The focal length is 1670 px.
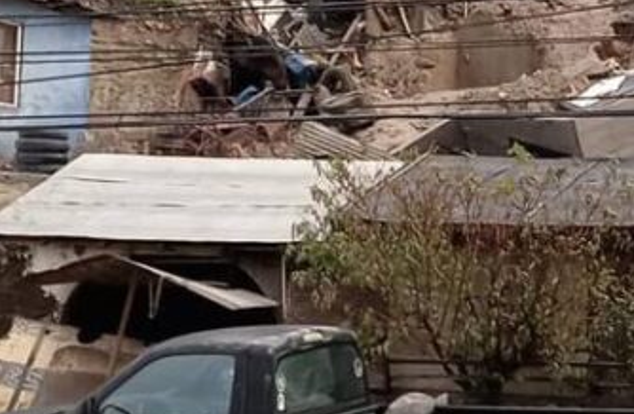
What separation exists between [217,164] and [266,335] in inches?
413

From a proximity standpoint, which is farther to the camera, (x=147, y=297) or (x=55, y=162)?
(x=55, y=162)

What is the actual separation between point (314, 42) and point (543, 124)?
31.6 ft

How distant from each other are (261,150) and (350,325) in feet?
34.7

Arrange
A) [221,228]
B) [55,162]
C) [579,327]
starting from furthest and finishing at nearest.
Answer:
[55,162]
[221,228]
[579,327]

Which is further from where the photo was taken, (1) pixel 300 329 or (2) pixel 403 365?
(2) pixel 403 365

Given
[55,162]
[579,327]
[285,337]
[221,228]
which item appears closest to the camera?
[285,337]

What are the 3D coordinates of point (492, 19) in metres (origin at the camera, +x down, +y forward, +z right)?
(-3.72, 33.09, 3.50)

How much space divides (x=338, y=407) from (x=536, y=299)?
4.83 metres

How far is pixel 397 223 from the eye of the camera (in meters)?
15.2

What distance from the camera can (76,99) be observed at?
1096 inches

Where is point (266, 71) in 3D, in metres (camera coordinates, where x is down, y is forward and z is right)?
(-2.40, 29.51, -0.89)

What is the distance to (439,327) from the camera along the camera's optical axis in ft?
50.4

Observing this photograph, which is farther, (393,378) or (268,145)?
(268,145)

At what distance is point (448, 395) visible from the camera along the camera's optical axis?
15.8 metres

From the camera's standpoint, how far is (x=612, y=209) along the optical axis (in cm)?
1528

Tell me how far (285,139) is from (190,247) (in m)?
8.93

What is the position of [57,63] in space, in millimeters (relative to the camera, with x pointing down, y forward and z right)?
(-2345, 27473, -4238)

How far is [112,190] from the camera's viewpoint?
19.6 m

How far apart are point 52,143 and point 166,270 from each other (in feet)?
27.0

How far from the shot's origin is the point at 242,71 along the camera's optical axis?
29.9 m

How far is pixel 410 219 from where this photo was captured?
15.1m

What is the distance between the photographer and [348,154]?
23510mm
